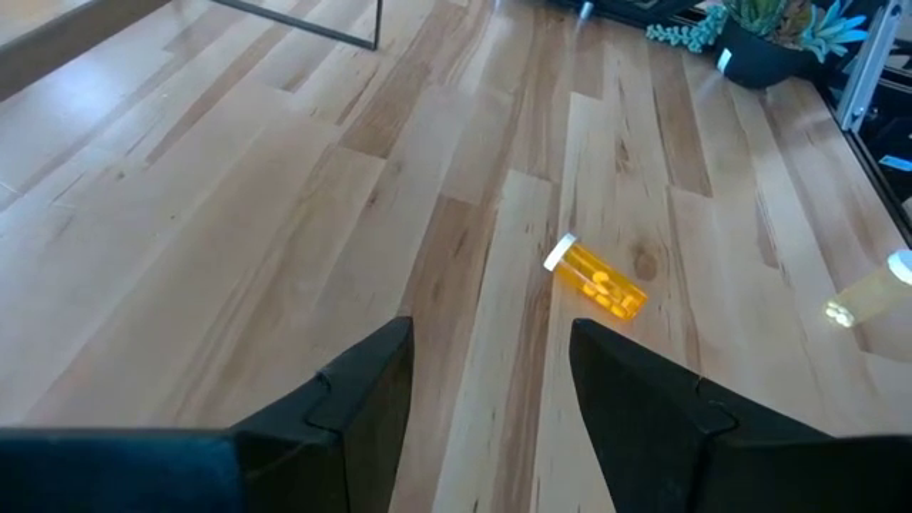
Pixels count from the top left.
1. If a robot told to pick up whichever of the yellowish pill bottle at pixel column 572, row 261 or the yellowish medicine bottle at pixel column 881, row 289 is on the left grabbed the wrong one, which did it grab?
the yellowish medicine bottle
2. If the yellowish pill bottle at pixel column 572, row 261 tows the yellowish medicine bottle at pixel column 881, row 289 behind it, which way is the pair heading in the image, right or left?
left
